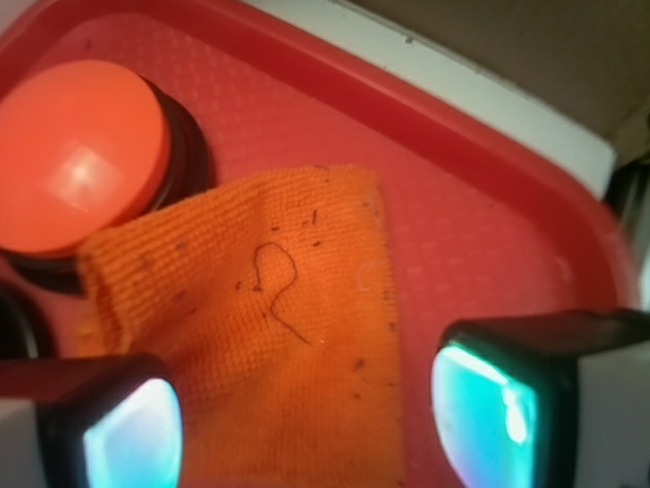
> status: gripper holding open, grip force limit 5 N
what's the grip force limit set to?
5 N
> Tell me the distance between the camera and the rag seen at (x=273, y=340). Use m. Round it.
0.11
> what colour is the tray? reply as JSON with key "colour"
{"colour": "red"}
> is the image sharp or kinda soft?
It's fairly soft, with the gripper fingertips in the foreground clearly blurred.
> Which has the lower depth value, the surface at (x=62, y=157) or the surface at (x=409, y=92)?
surface at (x=62, y=157)
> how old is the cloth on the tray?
Can't tell the cloth's age from a photo.
